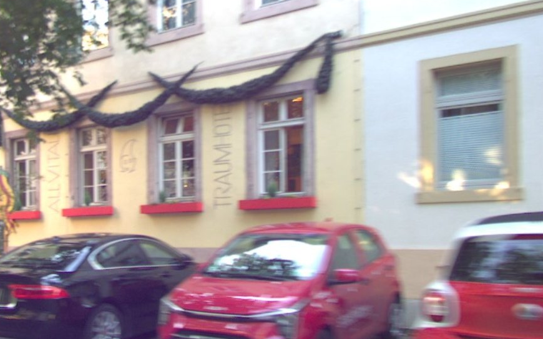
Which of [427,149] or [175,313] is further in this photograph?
[427,149]

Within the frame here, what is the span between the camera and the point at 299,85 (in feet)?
39.2

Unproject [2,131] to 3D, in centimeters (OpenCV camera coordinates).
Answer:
(-702, -105, 1553)

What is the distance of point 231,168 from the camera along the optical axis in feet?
40.6

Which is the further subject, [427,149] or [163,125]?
[163,125]

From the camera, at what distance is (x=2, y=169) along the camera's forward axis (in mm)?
15449

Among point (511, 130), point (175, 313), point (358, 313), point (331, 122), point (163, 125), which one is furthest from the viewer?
point (163, 125)

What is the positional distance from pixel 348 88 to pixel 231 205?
2980 mm

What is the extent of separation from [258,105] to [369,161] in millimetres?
2436

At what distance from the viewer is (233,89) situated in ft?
40.1

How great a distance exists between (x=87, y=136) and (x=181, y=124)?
3.00m

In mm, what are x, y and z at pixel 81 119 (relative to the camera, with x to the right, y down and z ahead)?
(-4421, -1181, 14255)

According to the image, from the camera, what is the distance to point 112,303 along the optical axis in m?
7.03

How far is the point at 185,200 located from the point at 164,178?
83cm

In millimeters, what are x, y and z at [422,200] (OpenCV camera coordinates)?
(2363, 519, 10826)

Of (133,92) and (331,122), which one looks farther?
(133,92)

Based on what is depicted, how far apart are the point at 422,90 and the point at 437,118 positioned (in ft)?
1.71

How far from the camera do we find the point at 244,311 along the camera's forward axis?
537 centimetres

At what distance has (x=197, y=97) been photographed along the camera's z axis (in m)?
12.6

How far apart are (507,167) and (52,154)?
31.7 feet

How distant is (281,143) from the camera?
12.1 m

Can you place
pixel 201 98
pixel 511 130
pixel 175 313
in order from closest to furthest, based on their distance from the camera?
pixel 175 313
pixel 511 130
pixel 201 98

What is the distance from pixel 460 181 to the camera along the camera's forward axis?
10.8m
